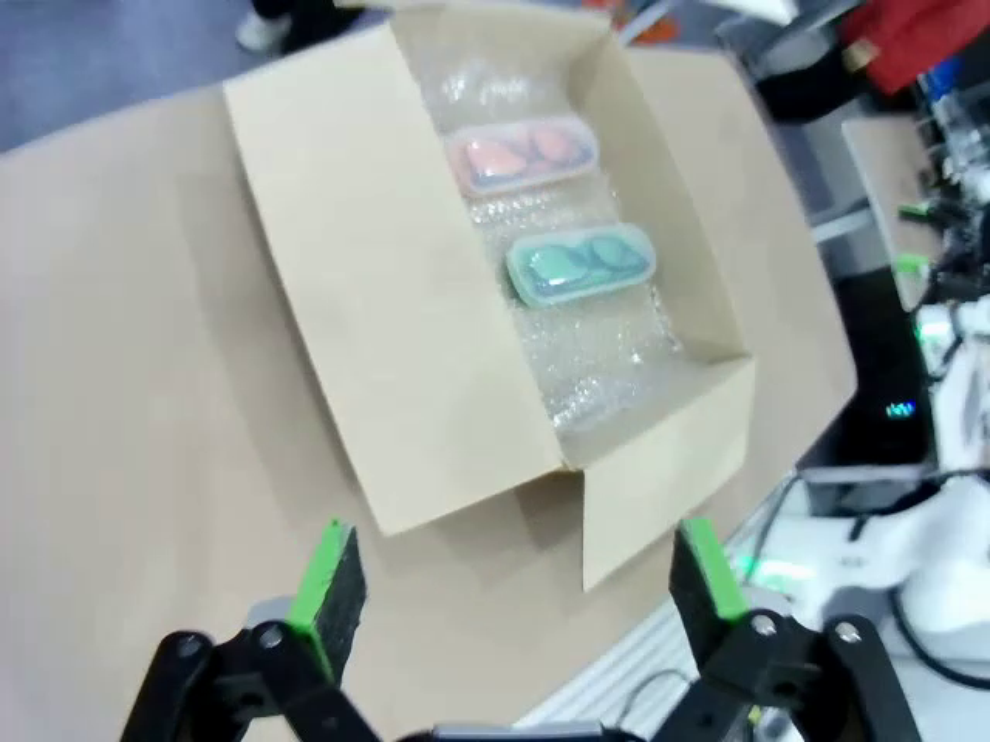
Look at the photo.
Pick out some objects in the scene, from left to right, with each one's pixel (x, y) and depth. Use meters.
1. cardboard box: [172, 456]; 0.336 m
2. cardboard box: [429, 388]; 0.357 m
3. pink plastic case: [497, 158]; 0.463 m
4. clear bubble wrap: [591, 359]; 0.510 m

